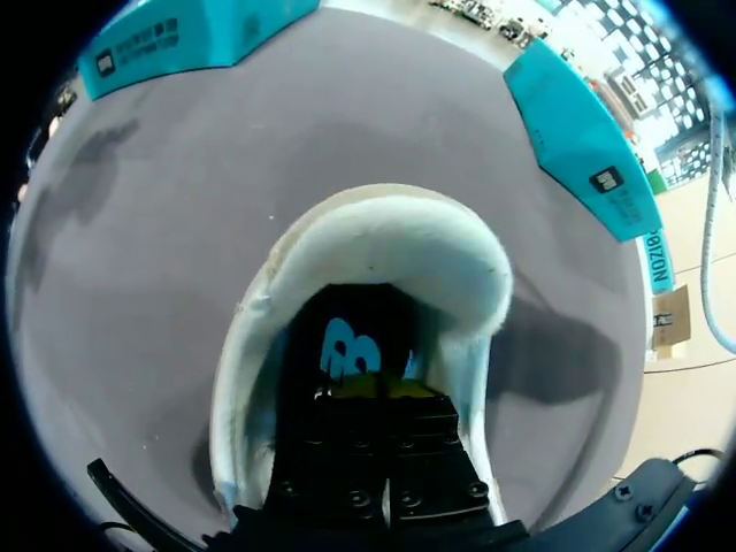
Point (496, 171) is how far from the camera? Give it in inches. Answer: About 8.6 in.
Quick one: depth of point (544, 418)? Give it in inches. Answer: The depth is 7.2 in.
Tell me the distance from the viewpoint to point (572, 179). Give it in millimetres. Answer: 256 mm, roughly.
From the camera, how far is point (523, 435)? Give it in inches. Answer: The camera is 6.7 in from point (523, 435).
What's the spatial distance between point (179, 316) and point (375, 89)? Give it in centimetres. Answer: ~26.3 cm
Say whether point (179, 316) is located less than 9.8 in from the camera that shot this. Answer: Yes.
